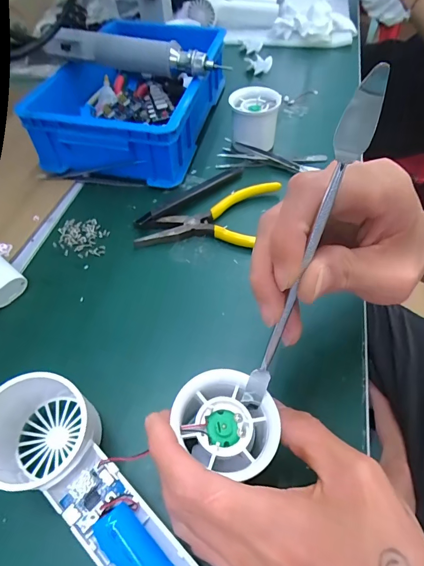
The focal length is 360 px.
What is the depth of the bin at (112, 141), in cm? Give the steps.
Opposite edges: (15, 105), (216, 104)
Actual size ≈ 24.3 cm
Size in pixels = √((216 − 15)² + (105 − 104)²) = 201 px
Depth = focal length × actual size ÷ size in pixels = 360 × 24.3 ÷ 201 = 43.5 cm
